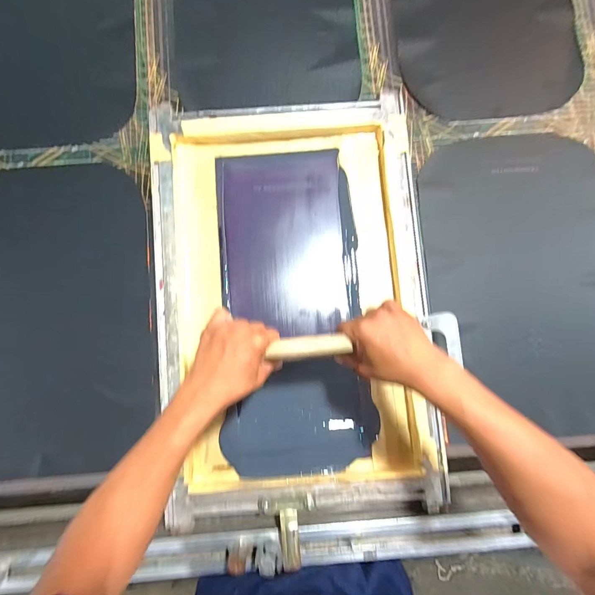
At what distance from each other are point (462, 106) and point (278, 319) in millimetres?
506

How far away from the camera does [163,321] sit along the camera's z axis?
48.1cm

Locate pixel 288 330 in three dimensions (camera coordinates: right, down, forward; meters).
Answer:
(-0.018, 0.056, 0.513)

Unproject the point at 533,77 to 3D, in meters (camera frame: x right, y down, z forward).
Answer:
(0.405, -0.379, 0.599)

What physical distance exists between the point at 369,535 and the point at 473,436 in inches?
10.90

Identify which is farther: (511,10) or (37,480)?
(511,10)

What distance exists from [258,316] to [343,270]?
16.3 cm

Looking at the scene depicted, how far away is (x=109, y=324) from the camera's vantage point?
0.553 m

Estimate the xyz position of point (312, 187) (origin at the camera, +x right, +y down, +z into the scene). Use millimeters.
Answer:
(23, -187, 555)

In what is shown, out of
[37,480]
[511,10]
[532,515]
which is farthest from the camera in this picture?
[511,10]

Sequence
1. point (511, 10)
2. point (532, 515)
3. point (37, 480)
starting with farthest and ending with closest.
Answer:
point (511, 10) → point (37, 480) → point (532, 515)

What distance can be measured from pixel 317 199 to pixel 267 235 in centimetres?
10.7

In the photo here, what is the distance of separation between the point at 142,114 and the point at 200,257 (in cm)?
28.0

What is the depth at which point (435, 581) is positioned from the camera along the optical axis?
1.212 m

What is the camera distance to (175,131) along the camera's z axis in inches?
20.64

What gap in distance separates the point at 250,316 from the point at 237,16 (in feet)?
1.793

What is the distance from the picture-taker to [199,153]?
539mm

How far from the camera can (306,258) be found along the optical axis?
1.765ft

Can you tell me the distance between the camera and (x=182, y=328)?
0.478m

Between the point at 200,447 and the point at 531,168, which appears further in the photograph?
the point at 531,168

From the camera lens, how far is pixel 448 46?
63.3 centimetres

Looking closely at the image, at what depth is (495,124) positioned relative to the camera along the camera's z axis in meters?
0.582
